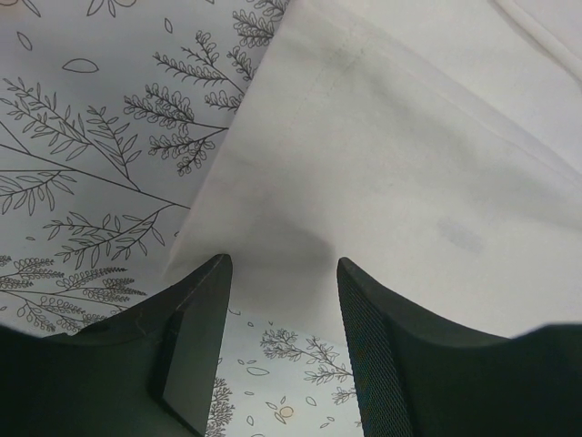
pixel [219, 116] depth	135 mm.
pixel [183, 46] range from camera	126 mm.
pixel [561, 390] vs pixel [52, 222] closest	Pixel [561, 390].
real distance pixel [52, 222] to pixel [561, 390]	159 mm.
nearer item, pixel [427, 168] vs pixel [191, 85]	Pixel [191, 85].
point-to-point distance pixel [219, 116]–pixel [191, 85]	15 mm.
